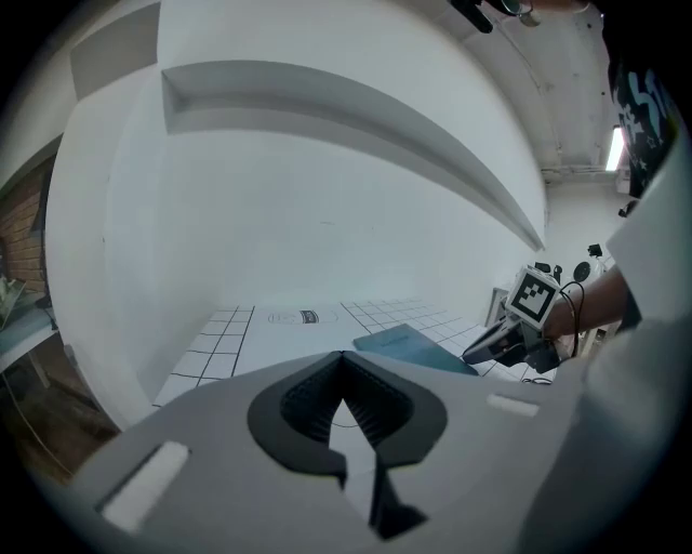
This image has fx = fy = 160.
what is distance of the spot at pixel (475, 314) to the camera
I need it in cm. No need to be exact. 110 cm.
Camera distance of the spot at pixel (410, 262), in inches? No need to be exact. 28 in.
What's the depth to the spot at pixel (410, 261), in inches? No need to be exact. 28 in.
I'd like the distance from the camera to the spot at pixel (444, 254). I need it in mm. 793 mm.
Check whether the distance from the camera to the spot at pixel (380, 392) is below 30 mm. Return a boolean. False
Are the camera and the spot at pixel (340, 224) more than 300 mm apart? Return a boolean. True
